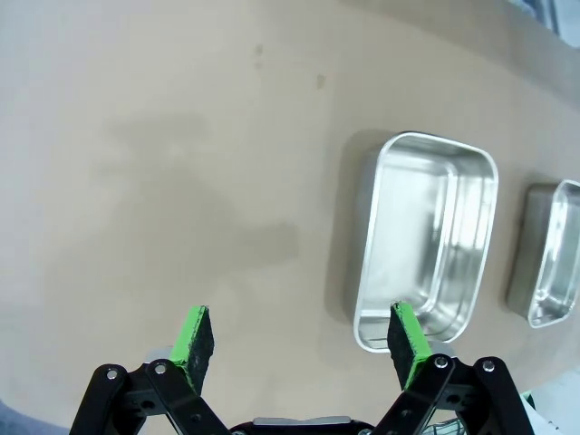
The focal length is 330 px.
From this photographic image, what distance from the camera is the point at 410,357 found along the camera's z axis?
0.102 m

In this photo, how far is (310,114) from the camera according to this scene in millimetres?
270

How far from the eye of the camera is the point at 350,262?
0.298 meters

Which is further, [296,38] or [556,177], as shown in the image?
[556,177]

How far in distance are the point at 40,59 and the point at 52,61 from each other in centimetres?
1.6

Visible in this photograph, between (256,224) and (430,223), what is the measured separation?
173mm

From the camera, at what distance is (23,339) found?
0.253 meters

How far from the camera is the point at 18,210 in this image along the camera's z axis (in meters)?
0.234

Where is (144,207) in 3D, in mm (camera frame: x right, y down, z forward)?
(-122, -13, 258)

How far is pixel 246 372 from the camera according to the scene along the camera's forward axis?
0.303 m

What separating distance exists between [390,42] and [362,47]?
0.031 metres

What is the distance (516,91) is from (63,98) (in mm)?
478

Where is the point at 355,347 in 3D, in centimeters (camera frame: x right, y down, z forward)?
(6.8, 13.0, 32.0)

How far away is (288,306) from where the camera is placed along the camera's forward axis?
0.975 ft

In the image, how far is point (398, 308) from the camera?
0.126 metres

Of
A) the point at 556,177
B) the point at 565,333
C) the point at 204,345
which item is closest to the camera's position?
the point at 204,345

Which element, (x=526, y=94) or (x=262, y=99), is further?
(x=526, y=94)

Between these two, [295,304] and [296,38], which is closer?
[296,38]

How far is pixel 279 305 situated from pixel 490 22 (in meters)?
0.398

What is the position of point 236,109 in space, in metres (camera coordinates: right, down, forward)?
(-0.043, -0.093, 0.258)

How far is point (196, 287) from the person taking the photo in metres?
0.278

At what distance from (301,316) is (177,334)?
0.119 metres

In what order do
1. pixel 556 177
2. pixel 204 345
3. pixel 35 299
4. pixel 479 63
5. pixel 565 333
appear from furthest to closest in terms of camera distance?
pixel 565 333
pixel 556 177
pixel 479 63
pixel 35 299
pixel 204 345
